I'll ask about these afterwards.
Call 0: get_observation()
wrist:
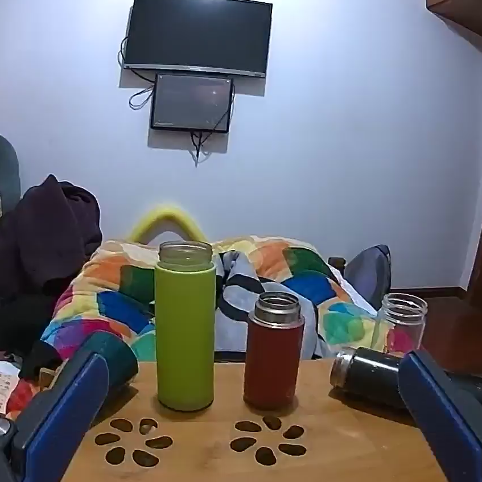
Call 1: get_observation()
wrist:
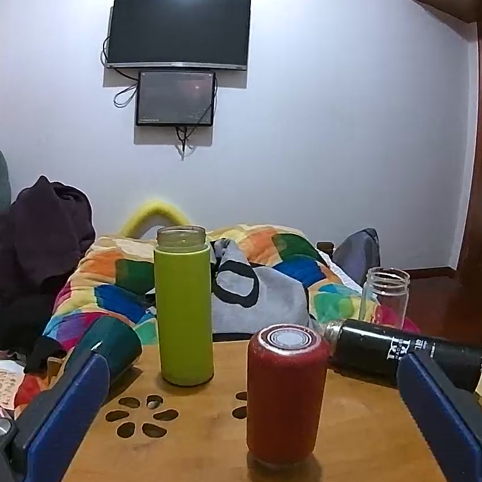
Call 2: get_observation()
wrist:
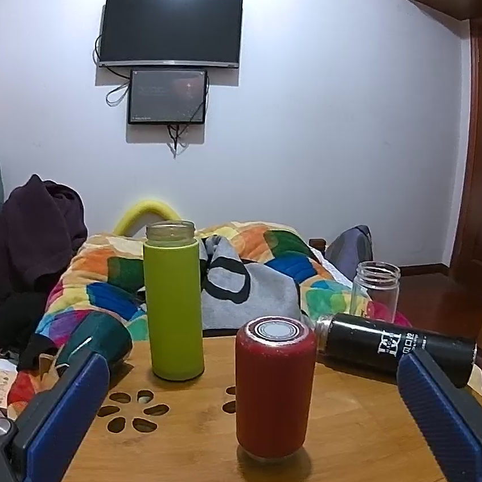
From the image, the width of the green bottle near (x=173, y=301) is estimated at 6 centimeters.
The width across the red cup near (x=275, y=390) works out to 6 centimeters.
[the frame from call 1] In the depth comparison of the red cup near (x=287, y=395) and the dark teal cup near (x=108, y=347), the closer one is the red cup.
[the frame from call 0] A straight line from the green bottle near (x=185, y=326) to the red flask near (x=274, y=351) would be 10 centimeters long.
